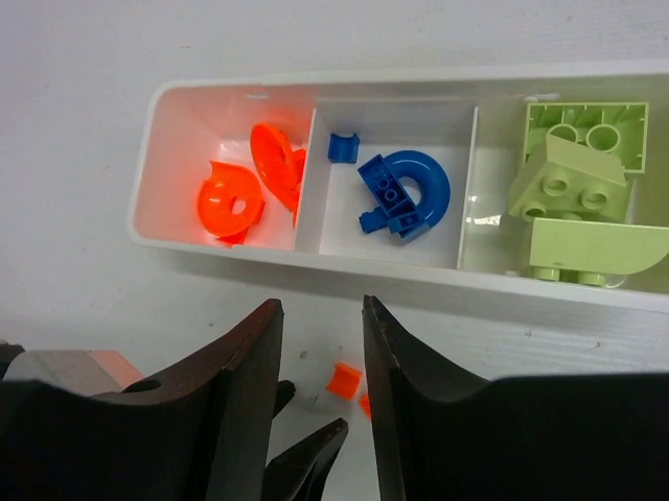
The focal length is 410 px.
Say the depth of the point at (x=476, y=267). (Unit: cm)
22.7

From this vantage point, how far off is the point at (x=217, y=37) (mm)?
310

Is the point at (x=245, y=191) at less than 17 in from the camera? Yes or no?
Yes

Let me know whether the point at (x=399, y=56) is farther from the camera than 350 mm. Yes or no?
No

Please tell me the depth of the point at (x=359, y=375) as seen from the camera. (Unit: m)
0.239

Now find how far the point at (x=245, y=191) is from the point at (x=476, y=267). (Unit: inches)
5.8

